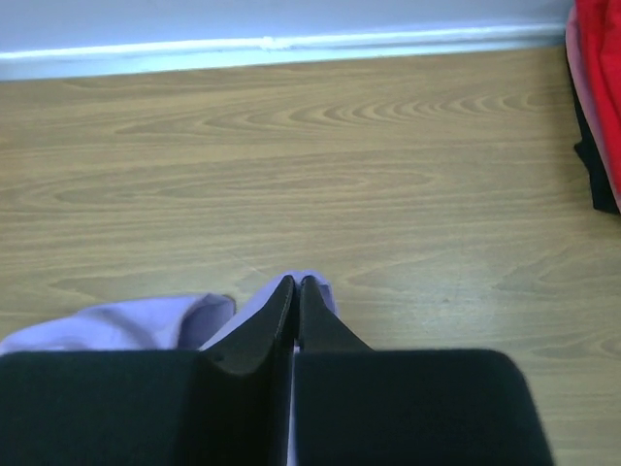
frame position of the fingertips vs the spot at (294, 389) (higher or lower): higher
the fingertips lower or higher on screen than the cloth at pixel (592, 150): lower
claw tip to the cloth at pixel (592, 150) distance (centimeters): 34
